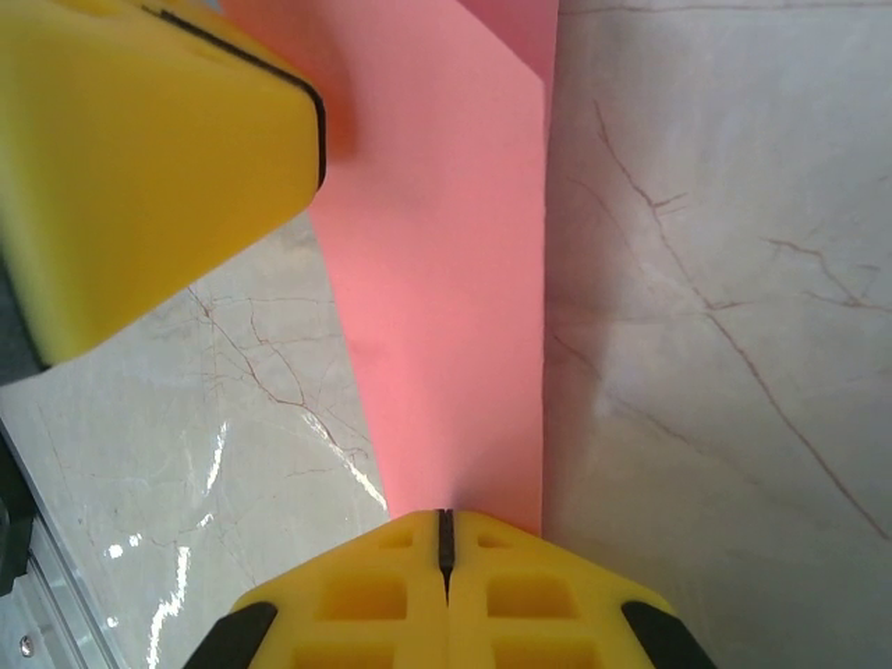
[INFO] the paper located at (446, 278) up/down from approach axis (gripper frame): up: 0.045 meters
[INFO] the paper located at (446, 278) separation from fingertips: 0.046 meters
